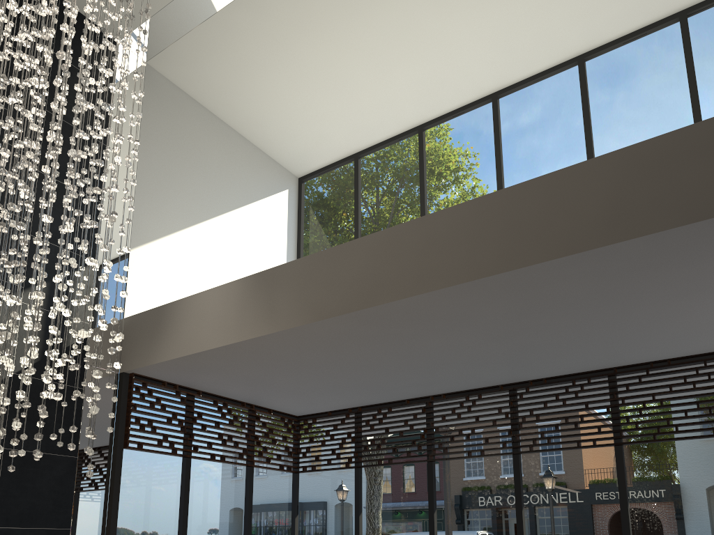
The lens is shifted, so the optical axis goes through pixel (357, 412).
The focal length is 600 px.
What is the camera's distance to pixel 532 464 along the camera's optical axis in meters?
5.35

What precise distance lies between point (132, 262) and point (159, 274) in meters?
0.29

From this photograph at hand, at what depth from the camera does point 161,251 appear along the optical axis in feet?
18.7

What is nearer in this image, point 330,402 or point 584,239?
point 584,239

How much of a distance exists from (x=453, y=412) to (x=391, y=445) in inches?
30.9

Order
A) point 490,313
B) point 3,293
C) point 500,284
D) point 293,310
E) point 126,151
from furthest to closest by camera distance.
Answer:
point 126,151
point 293,310
point 490,313
point 500,284
point 3,293

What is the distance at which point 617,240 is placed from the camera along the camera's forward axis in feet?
9.67

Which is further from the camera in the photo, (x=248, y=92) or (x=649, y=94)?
(x=248, y=92)

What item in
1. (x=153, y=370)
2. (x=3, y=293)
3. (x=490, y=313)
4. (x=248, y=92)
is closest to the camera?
(x=3, y=293)

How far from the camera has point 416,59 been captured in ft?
19.1

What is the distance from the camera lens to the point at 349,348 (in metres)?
4.53

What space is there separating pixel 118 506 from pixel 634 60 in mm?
6039

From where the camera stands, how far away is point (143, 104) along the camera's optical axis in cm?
575

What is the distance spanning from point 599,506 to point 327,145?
16.5ft

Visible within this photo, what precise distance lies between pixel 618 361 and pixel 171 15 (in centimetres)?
489

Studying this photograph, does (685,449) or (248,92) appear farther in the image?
(248,92)

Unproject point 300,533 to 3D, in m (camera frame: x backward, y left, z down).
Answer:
(-6.69, 0.63, 1.36)

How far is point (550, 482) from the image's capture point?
523 cm

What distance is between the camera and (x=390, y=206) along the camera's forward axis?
6.79 metres

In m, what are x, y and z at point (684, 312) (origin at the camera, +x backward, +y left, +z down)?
(-3.83, -2.09, -0.63)

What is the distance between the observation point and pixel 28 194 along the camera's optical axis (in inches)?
132

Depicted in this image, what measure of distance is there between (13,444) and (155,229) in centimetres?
317

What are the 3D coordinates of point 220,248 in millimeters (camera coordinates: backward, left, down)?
(-6374, 1445, -1735)
